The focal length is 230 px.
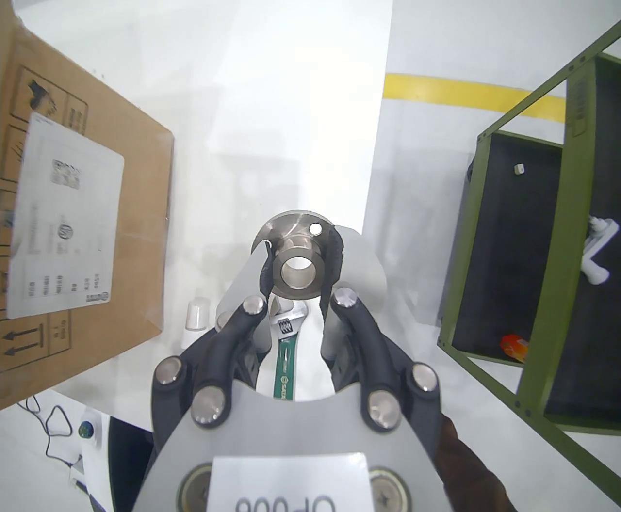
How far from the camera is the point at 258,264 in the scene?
0.358 feet

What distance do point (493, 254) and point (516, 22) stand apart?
92.4 cm

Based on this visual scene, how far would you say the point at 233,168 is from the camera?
0.252 meters

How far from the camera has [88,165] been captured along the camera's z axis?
17.4cm

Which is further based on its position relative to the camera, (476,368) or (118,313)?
(476,368)

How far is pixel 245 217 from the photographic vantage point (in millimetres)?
250

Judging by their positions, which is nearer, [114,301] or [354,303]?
[354,303]

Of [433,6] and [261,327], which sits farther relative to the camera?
[433,6]

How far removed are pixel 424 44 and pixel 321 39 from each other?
0.882m

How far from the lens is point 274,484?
4.5cm

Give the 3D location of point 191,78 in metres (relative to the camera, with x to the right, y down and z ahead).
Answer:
(-0.128, -0.199, 0.258)

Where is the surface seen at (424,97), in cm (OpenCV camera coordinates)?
(43.1, -54.6, 79.3)

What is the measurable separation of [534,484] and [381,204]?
1.205 meters

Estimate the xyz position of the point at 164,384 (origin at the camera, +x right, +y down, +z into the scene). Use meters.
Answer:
(-0.040, 0.039, 0.067)

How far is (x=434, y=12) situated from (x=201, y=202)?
117.6 cm

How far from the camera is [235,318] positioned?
8.3 cm

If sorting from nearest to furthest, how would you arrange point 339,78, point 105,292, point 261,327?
1. point 261,327
2. point 105,292
3. point 339,78

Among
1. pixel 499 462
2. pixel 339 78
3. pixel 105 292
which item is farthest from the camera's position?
pixel 499 462

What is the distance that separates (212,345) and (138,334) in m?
0.220

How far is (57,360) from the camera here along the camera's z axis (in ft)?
0.518

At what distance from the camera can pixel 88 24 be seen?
0.917ft

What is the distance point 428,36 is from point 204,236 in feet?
3.632

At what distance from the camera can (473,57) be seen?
0.774 metres
